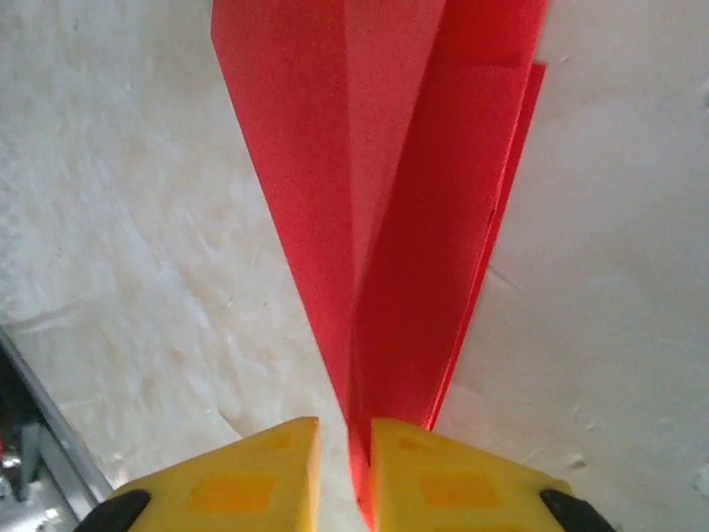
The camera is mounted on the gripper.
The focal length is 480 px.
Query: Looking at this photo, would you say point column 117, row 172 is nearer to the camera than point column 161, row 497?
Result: No.
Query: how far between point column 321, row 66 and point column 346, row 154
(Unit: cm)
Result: From point column 321, row 66 to point column 346, row 154 it is 2.2 cm.
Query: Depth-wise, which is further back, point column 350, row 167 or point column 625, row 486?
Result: Checking point column 350, row 167 against point column 625, row 486, the farther from the camera turns out to be point column 350, row 167.
